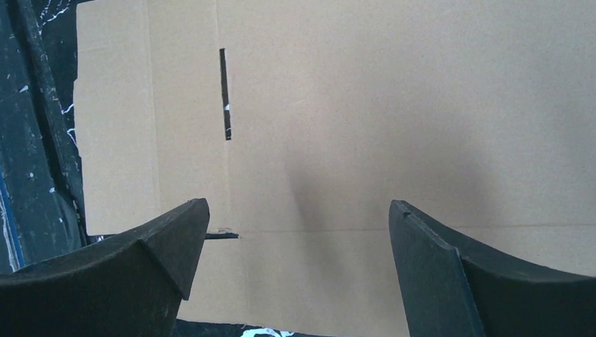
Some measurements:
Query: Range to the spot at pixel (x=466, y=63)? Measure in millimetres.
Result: about 170 millimetres
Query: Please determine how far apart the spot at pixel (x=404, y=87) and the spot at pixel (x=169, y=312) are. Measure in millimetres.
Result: about 150 millimetres
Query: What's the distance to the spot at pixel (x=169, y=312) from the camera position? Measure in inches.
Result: about 4.4 inches
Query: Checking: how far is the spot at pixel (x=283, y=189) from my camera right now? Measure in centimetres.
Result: about 21.1 centimetres
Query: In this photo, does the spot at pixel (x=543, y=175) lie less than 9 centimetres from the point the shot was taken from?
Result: no
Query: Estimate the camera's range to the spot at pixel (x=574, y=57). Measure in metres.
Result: about 0.152 metres
